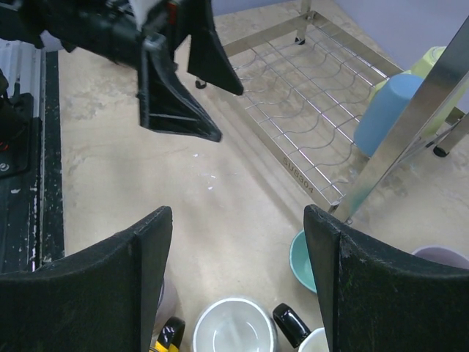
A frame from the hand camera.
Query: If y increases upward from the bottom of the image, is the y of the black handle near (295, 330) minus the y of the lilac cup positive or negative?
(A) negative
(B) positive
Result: A
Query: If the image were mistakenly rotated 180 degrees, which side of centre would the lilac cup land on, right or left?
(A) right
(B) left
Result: B
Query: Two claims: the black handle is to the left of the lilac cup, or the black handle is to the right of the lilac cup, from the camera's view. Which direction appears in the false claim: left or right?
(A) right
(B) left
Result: A
